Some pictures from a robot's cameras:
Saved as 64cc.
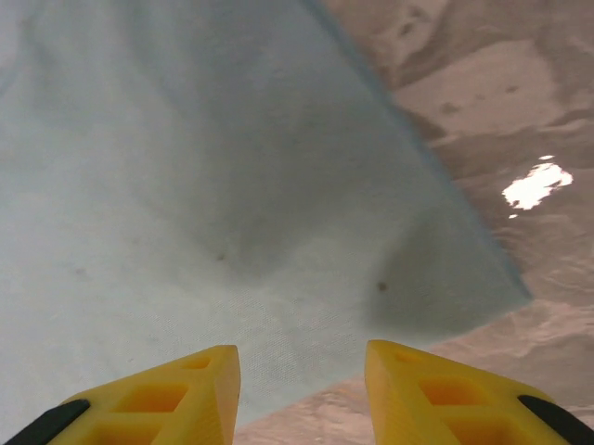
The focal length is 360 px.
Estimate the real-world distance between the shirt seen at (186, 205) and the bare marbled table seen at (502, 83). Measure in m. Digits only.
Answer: 0.087
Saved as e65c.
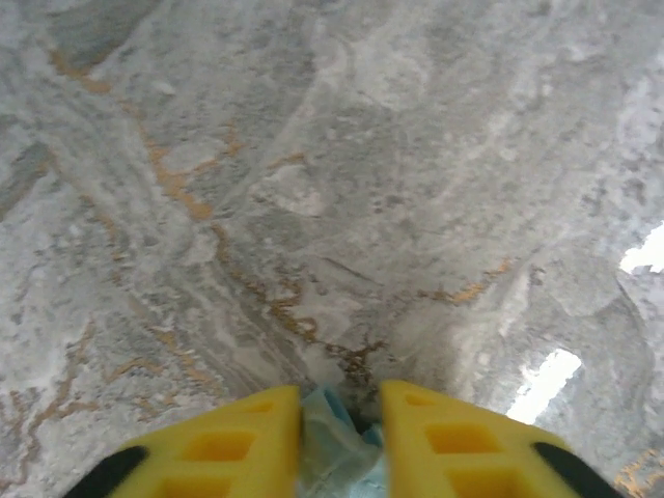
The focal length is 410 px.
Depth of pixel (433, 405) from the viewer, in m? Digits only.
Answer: 0.077
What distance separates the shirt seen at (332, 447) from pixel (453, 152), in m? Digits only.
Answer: 0.066
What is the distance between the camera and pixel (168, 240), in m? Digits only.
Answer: 0.089
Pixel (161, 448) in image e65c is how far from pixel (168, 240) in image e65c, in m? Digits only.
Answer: 0.043
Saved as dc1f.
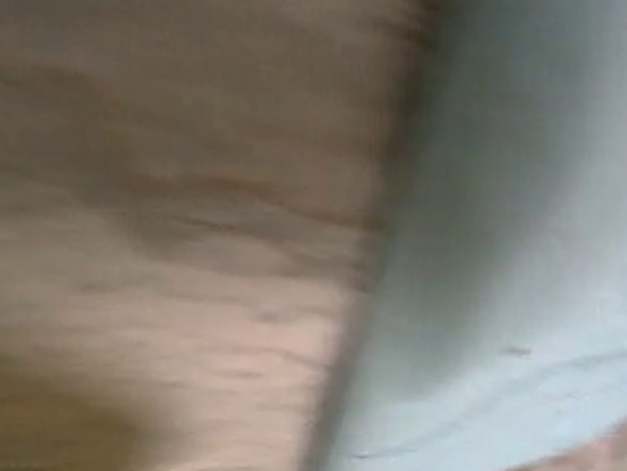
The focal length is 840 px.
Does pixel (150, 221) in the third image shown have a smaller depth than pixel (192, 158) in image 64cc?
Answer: Yes
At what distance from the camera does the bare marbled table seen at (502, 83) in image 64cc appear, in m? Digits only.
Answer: 0.079
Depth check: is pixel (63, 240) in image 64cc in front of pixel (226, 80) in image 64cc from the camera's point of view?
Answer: No
